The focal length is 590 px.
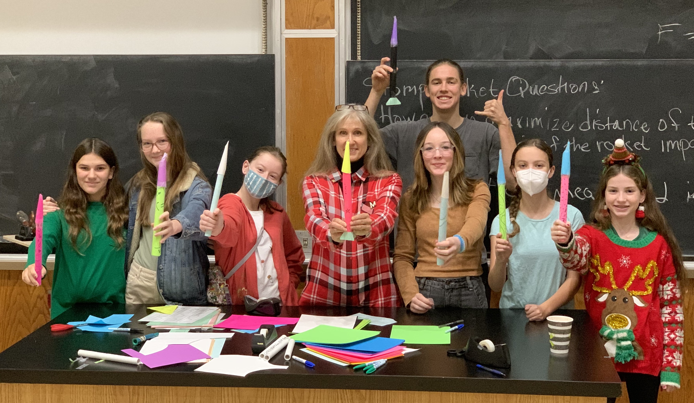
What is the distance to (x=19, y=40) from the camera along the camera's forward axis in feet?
12.2

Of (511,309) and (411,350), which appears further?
(511,309)

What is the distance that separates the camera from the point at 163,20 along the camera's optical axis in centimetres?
372

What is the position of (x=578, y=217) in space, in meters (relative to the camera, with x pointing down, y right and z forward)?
(0.07, 1.05, 2.67)

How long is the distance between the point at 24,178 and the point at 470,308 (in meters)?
2.72

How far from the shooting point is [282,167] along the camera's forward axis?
106 inches

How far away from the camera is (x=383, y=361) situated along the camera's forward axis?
181 cm

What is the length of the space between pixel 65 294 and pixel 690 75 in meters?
3.47

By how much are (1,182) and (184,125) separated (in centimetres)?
115

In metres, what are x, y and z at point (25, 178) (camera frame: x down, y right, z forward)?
(-0.14, -1.93, 3.52)

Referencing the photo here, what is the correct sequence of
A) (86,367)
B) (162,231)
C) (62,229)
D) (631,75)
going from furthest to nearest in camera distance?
(631,75)
(62,229)
(162,231)
(86,367)

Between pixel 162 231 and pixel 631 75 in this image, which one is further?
pixel 631 75

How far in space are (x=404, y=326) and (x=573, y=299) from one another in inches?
36.9

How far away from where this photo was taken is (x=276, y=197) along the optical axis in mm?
3562

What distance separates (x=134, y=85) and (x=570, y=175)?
2.65m

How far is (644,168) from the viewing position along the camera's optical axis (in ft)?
11.1

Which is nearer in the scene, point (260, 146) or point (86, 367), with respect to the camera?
point (86, 367)

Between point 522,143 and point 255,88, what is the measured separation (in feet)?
5.30

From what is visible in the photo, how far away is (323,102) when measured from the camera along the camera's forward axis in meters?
3.50

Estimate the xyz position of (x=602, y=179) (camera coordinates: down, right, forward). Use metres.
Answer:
(-0.10, 1.12, 2.58)

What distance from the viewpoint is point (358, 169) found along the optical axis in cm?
271

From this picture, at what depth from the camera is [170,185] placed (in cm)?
269

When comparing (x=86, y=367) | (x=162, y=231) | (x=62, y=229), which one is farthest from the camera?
(x=62, y=229)
